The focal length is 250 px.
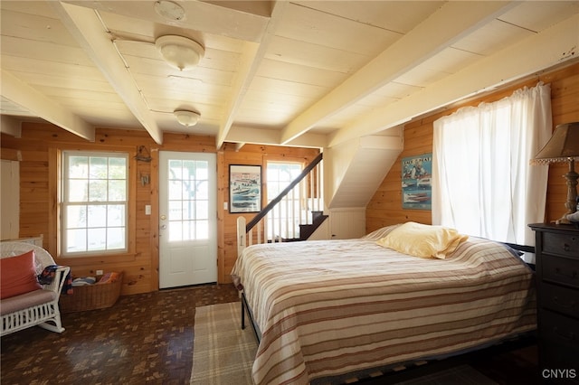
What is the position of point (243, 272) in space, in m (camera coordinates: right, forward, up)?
(-0.42, 2.30, -0.74)

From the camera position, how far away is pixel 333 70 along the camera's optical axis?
1701mm

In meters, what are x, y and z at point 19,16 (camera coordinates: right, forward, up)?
(-1.29, 1.19, 0.84)

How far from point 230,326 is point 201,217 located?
1.82 meters

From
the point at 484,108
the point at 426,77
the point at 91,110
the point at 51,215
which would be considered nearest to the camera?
the point at 426,77

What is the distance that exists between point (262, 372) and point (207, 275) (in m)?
2.90

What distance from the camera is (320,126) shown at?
3189mm

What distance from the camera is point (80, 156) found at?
336 centimetres

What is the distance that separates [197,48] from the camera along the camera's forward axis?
1.39m

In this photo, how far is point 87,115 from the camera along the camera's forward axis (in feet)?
9.20

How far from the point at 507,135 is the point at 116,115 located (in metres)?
3.86

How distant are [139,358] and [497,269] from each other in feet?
9.32

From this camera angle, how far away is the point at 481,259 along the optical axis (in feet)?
5.90

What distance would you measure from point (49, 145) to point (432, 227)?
15.1 feet

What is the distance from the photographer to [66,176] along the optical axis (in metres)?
3.31

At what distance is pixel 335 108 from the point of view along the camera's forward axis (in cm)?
198

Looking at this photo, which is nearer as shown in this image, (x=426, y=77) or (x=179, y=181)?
(x=426, y=77)

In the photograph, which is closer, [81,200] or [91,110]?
[91,110]

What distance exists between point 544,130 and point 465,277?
4.07ft

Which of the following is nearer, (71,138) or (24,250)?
(24,250)

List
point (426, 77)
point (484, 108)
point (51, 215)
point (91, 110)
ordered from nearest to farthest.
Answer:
point (426, 77)
point (484, 108)
point (91, 110)
point (51, 215)

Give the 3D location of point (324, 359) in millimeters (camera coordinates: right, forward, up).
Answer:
(181, 1294, -868)

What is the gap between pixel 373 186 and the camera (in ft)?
11.6
